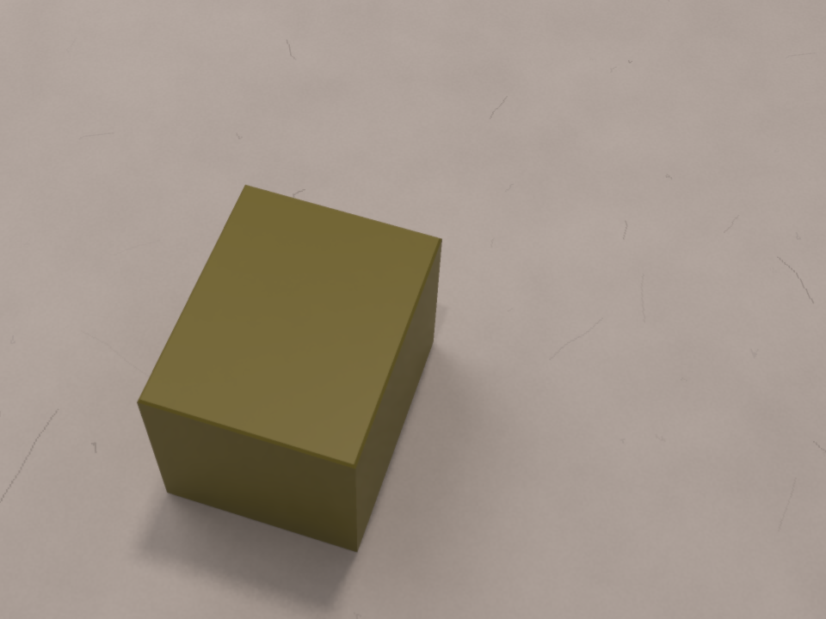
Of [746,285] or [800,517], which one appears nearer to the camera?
[800,517]

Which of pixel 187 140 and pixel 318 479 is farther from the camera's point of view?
pixel 187 140

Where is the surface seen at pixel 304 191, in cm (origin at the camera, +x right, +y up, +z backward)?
(-2.9, 3.2, -33.2)

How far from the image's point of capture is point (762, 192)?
336 millimetres

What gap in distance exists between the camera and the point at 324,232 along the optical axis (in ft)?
0.885

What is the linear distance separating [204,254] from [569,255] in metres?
0.094

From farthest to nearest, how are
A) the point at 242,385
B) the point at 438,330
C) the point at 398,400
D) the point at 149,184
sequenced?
1. the point at 149,184
2. the point at 438,330
3. the point at 398,400
4. the point at 242,385

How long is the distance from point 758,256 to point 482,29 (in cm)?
10.6

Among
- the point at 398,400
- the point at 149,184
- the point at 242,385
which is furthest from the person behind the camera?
the point at 149,184

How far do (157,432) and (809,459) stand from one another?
0.496 ft

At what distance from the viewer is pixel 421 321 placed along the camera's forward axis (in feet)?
0.899

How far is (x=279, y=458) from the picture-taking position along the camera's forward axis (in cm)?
24.8

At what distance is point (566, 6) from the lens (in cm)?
37.2

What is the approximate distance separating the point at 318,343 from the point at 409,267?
0.087ft

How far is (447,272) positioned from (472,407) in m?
0.039

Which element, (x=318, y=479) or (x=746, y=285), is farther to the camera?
(x=746, y=285)

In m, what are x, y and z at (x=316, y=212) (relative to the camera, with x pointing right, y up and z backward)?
(-0.021, 0.021, -0.272)

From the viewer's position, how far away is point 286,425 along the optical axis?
245mm

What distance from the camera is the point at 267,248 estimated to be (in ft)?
0.876

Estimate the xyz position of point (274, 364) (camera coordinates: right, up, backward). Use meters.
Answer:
(-0.028, -0.011, -0.252)

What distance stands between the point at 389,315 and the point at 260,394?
0.032m

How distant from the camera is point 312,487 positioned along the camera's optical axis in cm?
25.5

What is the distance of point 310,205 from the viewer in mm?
273
